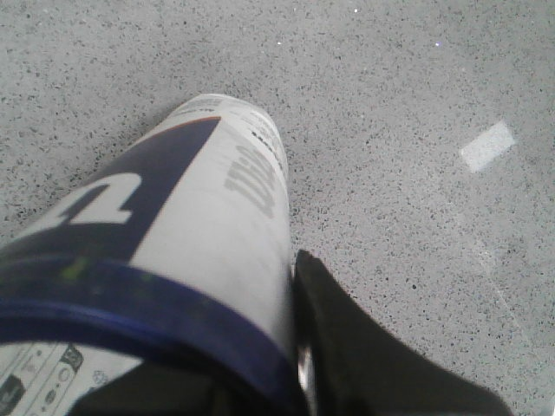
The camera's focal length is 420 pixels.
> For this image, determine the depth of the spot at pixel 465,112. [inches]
14.1 in.
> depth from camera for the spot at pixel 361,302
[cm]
The spot at pixel 361,302 sits about 30.5 cm away.
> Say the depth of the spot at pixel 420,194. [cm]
It's 33.3 cm away.
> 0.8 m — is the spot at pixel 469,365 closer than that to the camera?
yes
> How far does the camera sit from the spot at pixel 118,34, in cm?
28.4 cm from the camera.
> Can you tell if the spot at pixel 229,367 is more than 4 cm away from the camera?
yes
